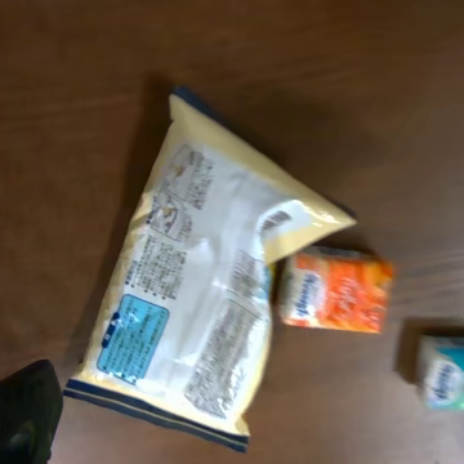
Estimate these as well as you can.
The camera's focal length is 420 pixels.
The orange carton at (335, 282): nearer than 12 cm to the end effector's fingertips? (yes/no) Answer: No
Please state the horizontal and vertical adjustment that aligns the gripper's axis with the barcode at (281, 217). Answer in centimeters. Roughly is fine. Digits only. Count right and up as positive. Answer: (1, -3)
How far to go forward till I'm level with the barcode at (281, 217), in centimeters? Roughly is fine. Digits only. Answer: 15
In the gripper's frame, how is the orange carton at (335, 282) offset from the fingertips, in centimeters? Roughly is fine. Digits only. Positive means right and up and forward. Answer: (5, -9, 17)
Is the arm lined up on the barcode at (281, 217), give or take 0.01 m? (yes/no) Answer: No
